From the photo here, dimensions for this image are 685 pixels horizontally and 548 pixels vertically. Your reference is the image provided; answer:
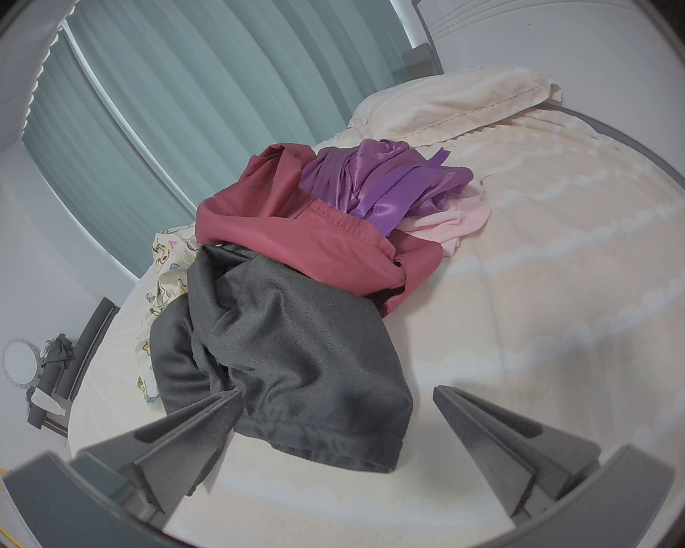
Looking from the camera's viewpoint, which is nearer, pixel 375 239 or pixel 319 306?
pixel 319 306

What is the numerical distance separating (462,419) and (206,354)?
19.1cm

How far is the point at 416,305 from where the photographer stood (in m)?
0.153

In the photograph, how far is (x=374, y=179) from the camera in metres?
0.207

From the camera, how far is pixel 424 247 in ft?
0.502

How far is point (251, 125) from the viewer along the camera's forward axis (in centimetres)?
105.1

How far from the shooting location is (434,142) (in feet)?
1.099

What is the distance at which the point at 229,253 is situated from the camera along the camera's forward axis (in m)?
0.160

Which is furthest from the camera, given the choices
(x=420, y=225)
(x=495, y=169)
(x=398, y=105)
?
(x=398, y=105)

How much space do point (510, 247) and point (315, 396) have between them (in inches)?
7.52

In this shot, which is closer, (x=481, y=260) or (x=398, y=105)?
(x=481, y=260)

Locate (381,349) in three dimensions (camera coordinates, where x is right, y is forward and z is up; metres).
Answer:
(0.023, 0.117, -0.044)

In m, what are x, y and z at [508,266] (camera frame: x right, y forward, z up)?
(0.130, 0.139, 0.008)

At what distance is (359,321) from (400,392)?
0.156 ft

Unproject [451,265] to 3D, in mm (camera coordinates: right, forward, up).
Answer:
(90, 163, 8)

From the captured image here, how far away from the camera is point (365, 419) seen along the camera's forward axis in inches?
3.94

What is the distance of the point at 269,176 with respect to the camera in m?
0.237

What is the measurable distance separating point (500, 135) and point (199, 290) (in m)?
0.483

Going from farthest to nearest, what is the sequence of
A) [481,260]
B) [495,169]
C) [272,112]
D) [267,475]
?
[272,112] → [495,169] → [481,260] → [267,475]

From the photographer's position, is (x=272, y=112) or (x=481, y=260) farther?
(x=272, y=112)

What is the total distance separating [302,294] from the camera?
126mm

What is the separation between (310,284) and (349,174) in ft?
0.479

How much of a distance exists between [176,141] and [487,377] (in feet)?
5.938
